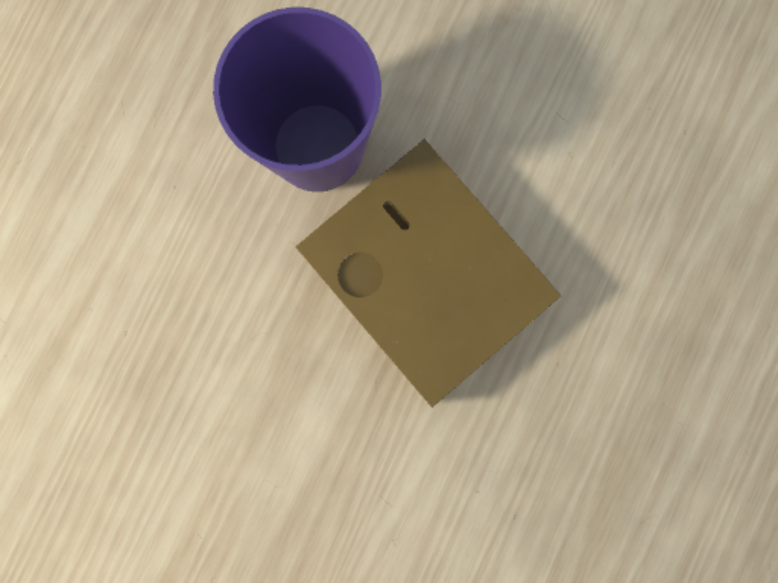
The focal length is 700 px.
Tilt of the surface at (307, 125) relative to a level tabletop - 0 deg
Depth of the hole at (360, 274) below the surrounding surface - 4 mm
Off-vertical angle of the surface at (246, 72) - 7 deg
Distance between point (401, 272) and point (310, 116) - 127 mm
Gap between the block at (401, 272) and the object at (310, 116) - 14 mm
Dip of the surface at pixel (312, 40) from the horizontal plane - 83 deg
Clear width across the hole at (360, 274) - 28 mm
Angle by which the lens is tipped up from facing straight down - 4 deg
